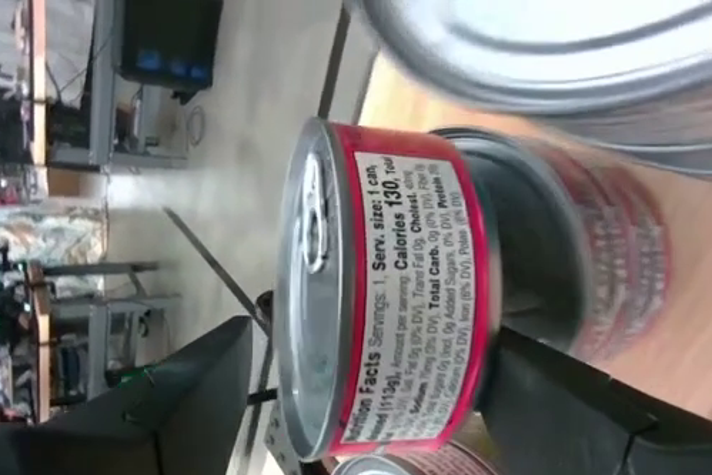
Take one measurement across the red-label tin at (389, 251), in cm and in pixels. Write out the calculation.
True size ≈ 7.0 cm
Edges: (375, 449), (399, 131)
Size in pixels = √((399 - 375)² + (449 - 131)²) = 319 px
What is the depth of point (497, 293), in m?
0.09
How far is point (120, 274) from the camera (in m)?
3.45
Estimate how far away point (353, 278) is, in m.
0.09
